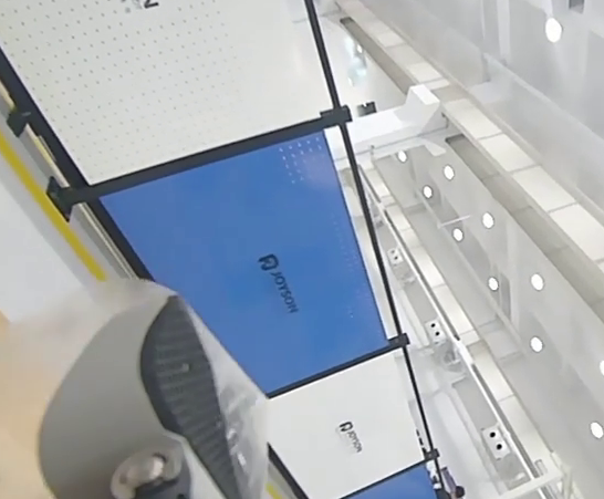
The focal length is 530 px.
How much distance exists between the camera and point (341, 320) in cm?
296.2

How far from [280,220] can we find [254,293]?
427mm

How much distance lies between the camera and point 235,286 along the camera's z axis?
272.6 centimetres

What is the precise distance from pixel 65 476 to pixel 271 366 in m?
3.036

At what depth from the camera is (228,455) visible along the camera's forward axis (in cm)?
10.2

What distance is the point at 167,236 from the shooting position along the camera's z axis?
254.3 centimetres

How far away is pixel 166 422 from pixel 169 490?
0.53 inches

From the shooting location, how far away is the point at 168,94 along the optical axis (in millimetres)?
2218

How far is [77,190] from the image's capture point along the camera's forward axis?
7.774 ft

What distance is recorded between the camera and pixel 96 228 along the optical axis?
2.498 metres

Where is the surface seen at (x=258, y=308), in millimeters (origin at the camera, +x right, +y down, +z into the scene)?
(-212, 296, 2820)

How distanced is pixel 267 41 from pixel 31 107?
847 mm

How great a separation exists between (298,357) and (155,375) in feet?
9.859

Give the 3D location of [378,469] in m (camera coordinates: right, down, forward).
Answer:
(0.526, 1.615, 3.769)

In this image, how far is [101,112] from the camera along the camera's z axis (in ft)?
7.307

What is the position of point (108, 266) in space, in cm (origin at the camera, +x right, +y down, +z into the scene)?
(-79.6, 7.9, 254.9)

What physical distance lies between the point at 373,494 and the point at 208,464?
4224mm

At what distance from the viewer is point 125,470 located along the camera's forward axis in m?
0.085
